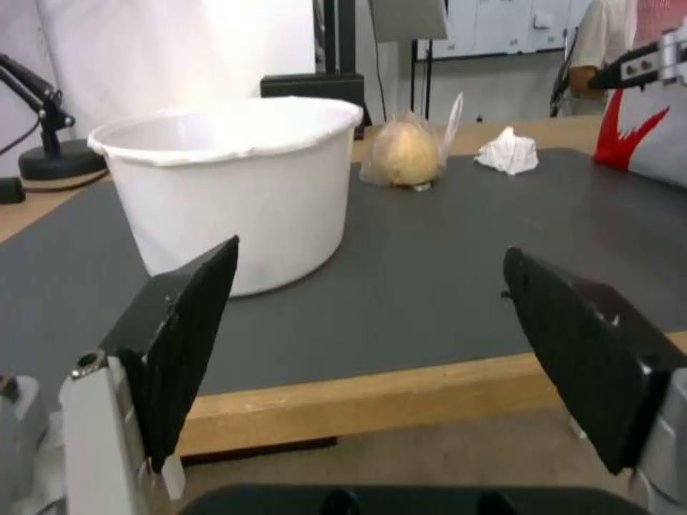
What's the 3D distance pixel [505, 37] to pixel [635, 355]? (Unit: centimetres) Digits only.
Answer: 359.6
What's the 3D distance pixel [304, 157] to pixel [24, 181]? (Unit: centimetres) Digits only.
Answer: 58.1
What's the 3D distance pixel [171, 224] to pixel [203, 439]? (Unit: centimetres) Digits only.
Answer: 11.0
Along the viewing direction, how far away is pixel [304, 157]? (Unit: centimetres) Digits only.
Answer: 23.9
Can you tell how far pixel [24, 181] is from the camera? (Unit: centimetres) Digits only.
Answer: 55.6
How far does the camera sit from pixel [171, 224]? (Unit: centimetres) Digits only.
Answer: 24.0
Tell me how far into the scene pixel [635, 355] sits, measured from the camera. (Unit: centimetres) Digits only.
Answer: 7.3
